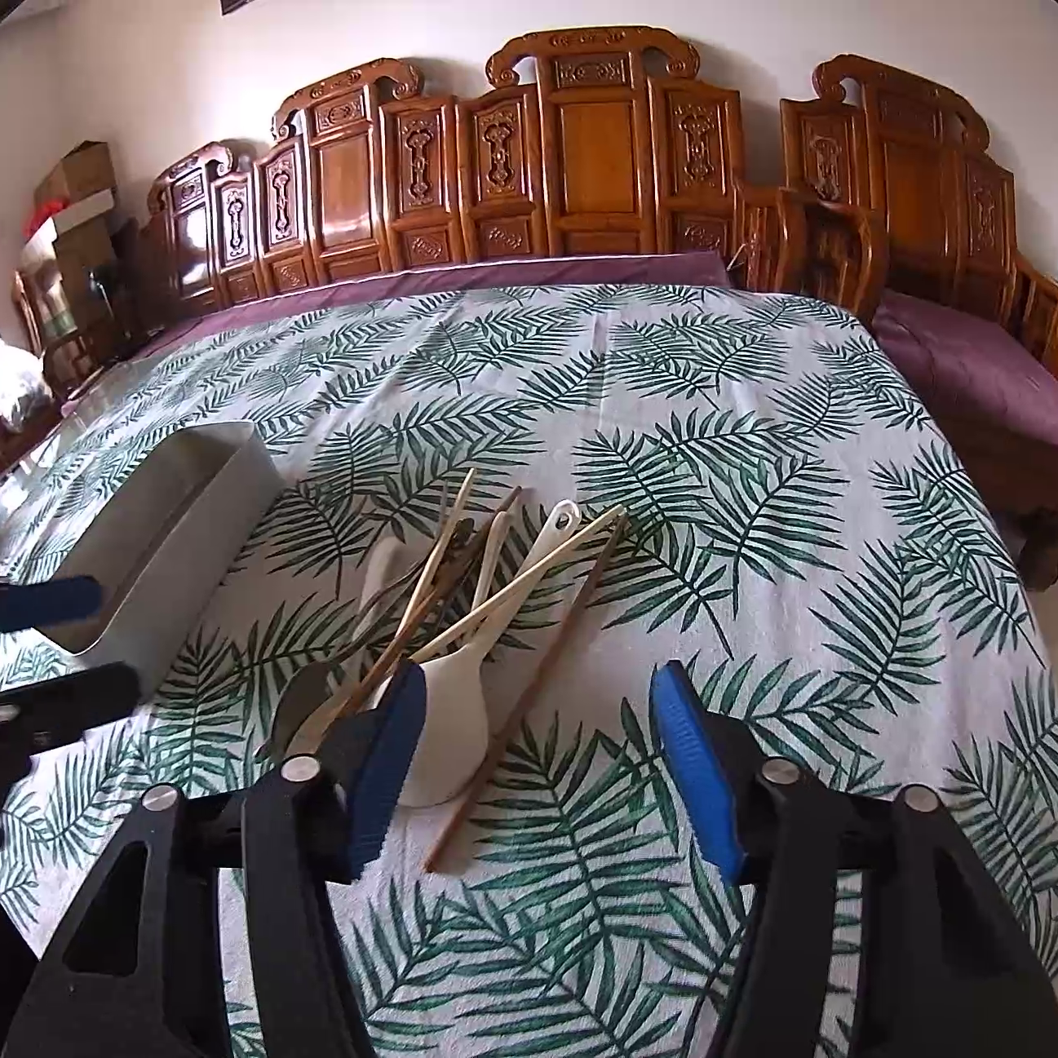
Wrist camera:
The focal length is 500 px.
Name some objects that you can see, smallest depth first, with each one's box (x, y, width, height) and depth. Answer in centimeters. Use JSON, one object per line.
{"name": "white ladle", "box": [399, 500, 183, 308], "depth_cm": 18.3}
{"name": "brown wooden chopstick", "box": [423, 516, 203, 357], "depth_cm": 21.0}
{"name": "white ladle", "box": [276, 535, 125, 223], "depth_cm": 21.4}
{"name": "brown wooden chopstick", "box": [335, 486, 186, 233], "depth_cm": 25.8}
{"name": "carved wooden sofa", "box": [137, 26, 748, 294], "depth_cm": 88.8}
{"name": "purple seat cushion", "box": [139, 251, 593, 106], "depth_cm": 90.7}

